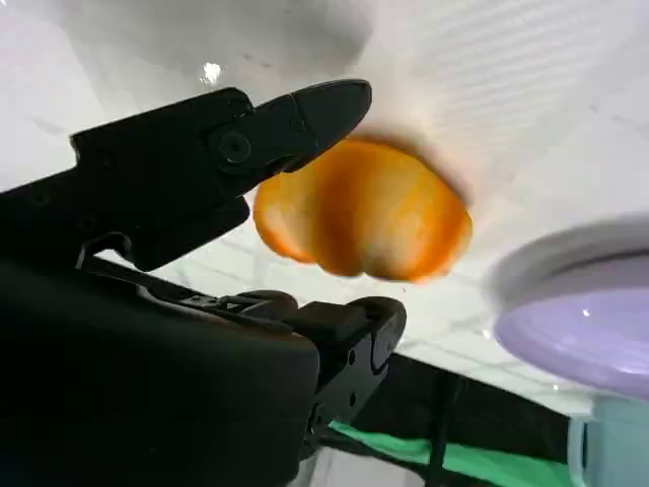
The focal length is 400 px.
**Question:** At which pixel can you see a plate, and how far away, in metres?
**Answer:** (578, 325), 0.25 m

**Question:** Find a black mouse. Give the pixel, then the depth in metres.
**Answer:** black mouse not found

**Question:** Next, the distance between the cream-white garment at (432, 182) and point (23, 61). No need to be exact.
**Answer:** not in this picture

